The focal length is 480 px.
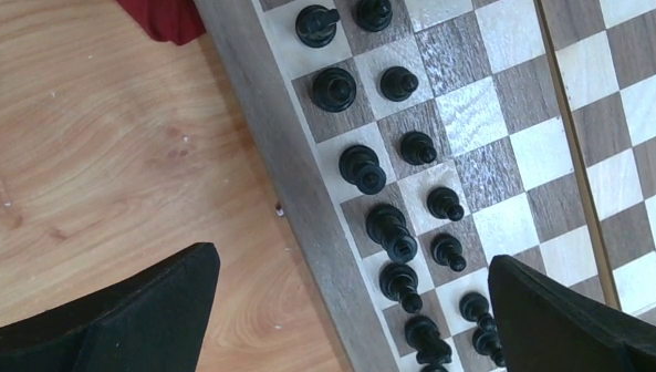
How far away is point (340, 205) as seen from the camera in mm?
230

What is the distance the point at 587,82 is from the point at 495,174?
0.207ft

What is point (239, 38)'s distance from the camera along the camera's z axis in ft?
0.689

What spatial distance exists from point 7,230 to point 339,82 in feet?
0.594

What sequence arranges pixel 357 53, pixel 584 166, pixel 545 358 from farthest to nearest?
pixel 584 166 → pixel 357 53 → pixel 545 358

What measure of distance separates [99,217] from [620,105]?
268 millimetres

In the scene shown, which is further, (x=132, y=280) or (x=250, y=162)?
(x=250, y=162)

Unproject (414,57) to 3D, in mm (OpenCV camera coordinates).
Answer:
(40, -59, 218)

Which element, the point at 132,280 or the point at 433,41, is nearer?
the point at 132,280

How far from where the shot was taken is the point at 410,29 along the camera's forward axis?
8.47 inches

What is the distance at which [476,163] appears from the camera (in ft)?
0.759

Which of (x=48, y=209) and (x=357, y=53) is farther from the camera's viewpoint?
(x=48, y=209)

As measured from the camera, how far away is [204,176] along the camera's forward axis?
0.247 m

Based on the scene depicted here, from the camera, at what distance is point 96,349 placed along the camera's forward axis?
0.082 meters

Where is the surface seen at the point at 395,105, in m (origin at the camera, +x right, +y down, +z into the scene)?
(0.032, -0.037, 0.222)

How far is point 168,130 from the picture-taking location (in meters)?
0.241

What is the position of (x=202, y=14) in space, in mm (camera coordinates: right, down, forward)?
(-53, -72, 207)

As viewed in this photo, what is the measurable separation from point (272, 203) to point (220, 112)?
0.053 meters

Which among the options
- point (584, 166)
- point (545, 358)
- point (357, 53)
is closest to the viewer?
point (545, 358)

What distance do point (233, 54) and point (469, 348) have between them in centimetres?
19.1

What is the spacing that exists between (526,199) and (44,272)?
24.9 centimetres

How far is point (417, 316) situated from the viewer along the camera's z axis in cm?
24.5

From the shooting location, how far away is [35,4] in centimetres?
22.4
